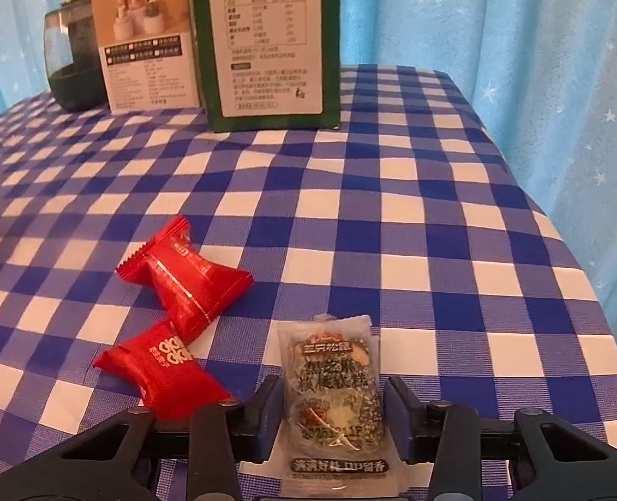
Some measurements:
- For this image, determine the depth of pixel (126,239). Use a full sentence.
- Pixel (126,239) appears at a camera distance of 26.2 centimeters.
- What is the depth value of pixel (360,231)? Use a full sentence.
- The camera sees pixel (360,231) at a depth of 25.4 centimeters.
- Determine whether pixel (222,308) is positioned at a distance of less than 10 centimeters from the camera. Yes or no?
- No
